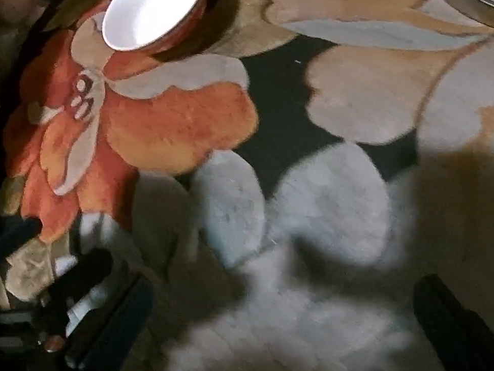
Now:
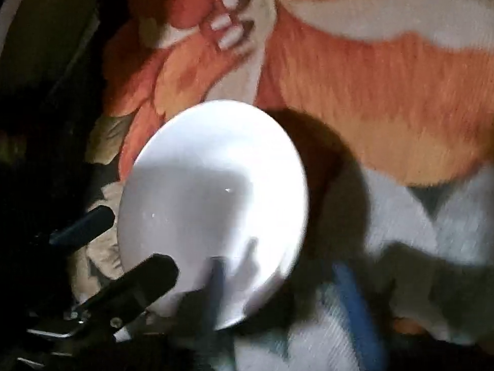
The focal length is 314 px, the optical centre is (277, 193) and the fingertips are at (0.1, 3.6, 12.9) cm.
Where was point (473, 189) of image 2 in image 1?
[208, 166]
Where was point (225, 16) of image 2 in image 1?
[78, 97]
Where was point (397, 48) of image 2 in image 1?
[164, 98]
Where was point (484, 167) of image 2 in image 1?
[214, 152]
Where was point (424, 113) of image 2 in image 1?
[178, 132]
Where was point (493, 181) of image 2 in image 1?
[220, 158]
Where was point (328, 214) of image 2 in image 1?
[135, 205]
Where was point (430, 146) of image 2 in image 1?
[182, 149]
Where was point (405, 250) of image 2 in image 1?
[177, 214]
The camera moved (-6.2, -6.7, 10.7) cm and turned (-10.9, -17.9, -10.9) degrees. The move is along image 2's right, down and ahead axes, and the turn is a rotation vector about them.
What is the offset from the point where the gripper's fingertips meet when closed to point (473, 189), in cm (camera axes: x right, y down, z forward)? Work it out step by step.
Match in image 1: (208, 166)
Lens distortion: too large to triangulate
Estimated depth ~ 12.6 cm
Right of the camera ~ 9.2 cm
Down from the camera ~ -0.2 cm
Offset = (right, down, depth) - fingertips = (9.2, -0.2, 12.6) - (0.1, 3.6, 12.9) = (9.1, -3.8, -0.3) cm
Would closing now pinch that exact spot? no
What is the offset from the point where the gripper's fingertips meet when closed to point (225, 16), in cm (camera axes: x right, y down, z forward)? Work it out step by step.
Match in image 1: (78, 97)
Lens distortion: too large to triangulate
Estimated depth ~ 20.8 cm
Right of the camera ~ -4.0 cm
Down from the camera ~ -13.4 cm
Offset = (right, down, depth) - fingertips = (-4.0, -13.4, 20.8) - (0.1, 3.6, 12.9) = (-4.1, -17.0, 7.9) cm
Would closing now pinch that exact spot? no
